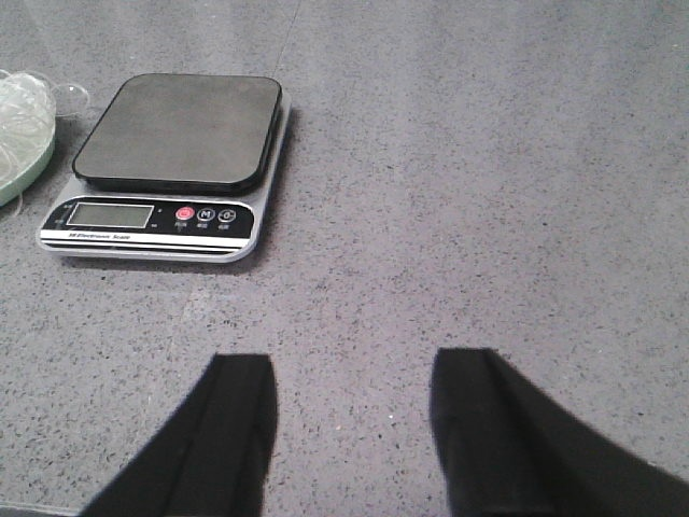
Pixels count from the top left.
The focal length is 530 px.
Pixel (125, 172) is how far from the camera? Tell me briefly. 37.5 cm or so.
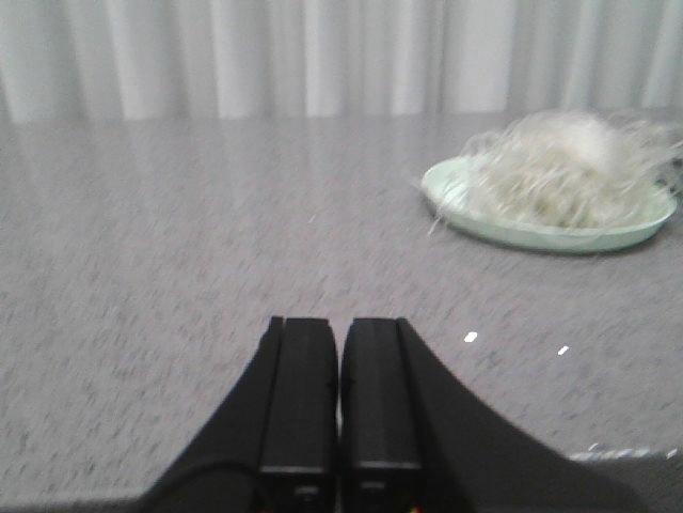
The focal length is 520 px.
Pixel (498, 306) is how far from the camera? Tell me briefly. 29.4 cm or so.
